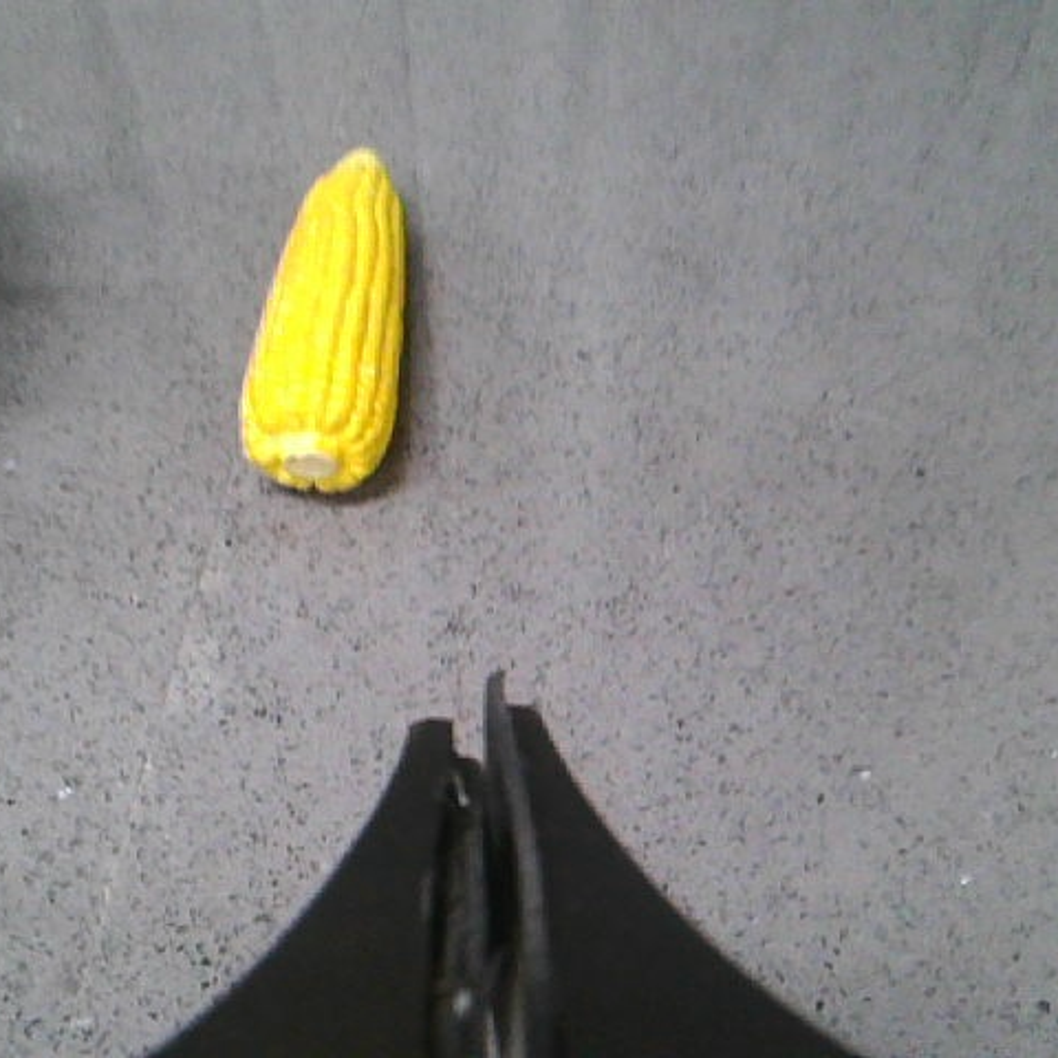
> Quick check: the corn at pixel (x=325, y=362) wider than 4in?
No.
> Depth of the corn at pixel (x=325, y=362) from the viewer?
35.0cm.
